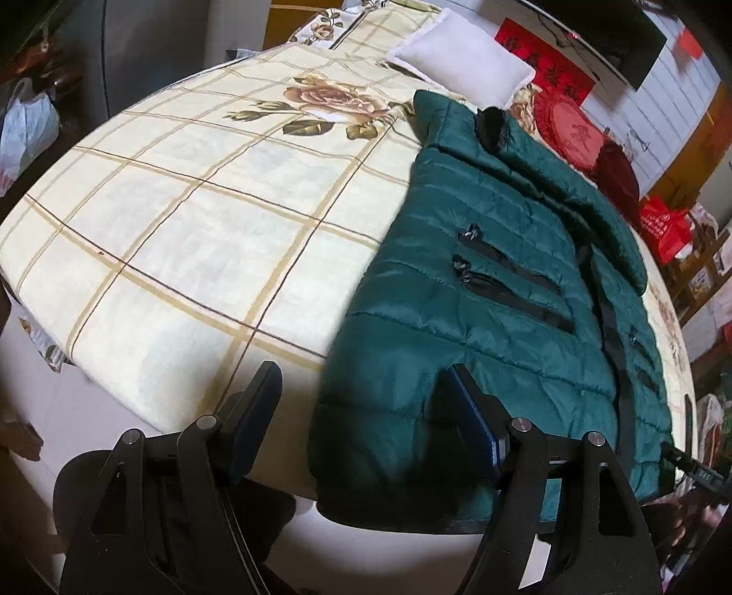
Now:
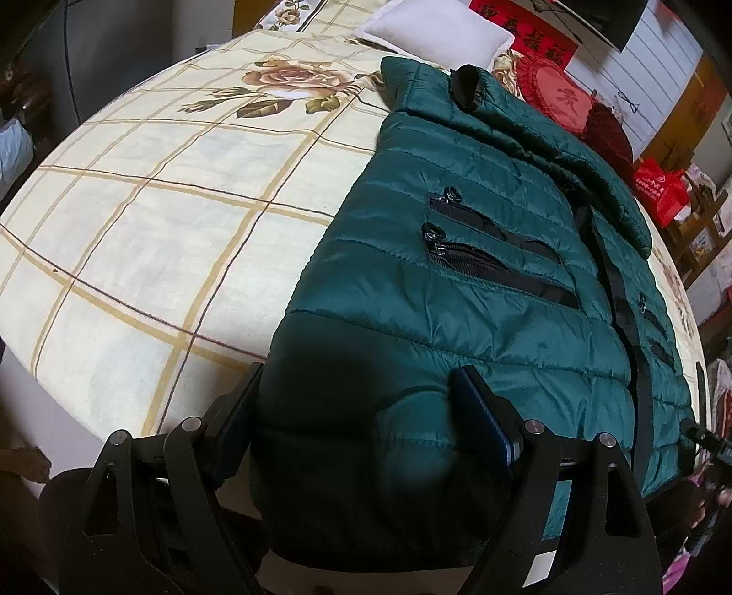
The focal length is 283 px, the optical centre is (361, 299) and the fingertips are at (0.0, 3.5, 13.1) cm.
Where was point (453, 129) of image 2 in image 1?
[477, 168]
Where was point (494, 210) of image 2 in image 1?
[508, 246]
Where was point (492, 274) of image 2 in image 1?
[506, 300]
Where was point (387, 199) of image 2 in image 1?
[425, 231]
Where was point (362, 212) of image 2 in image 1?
[406, 241]
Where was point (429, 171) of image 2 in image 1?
[457, 209]
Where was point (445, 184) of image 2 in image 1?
[470, 221]
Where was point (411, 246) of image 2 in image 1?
[444, 272]
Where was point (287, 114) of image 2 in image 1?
[330, 137]
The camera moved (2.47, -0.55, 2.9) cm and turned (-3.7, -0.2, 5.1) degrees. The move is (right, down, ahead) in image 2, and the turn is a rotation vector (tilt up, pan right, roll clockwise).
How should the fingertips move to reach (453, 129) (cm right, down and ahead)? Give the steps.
Match in image 1: (477, 168)
Lens distortion: large, but it mostly cancels out here
Without the rotation = (477, 168) rotated by (3.7, 0.2, -5.1) degrees = (469, 135)
Parallax in x = 469 − 453 = 16 px
Pixels from centre = 469 − 361 = 108 px
Depth = (focal length × move right − pixels from centre × move ahead) / parallax = (283 × 2.47 − 108 × 2.9) / 16 = (699.01 − 313.2) / 16 = 385.81 / 16 = 24.1 cm
Right of the camera ≈ 9.4 cm
Down from the camera ≈ -17.5 cm
From the fingertips = (right, down, depth) − fingertips = (9.4, -17.5, 24.1) − (0.0, 3.5, 13.1) = (9.4, -21.0, 11.0) cm
Between the fingers? no
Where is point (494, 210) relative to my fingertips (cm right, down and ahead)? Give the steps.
Match in image 1: (508, 246)
Lens distortion: too large to triangulate
Estimated depth ≈ 17.9 cm
Right of the camera ≈ 9.5 cm
Down from the camera ≈ -6.4 cm
From the fingertips = (right, down, depth) − fingertips = (9.5, -6.4, 17.9) − (0.0, 3.5, 13.1) = (9.5, -9.9, 4.8) cm
Between the fingers? no
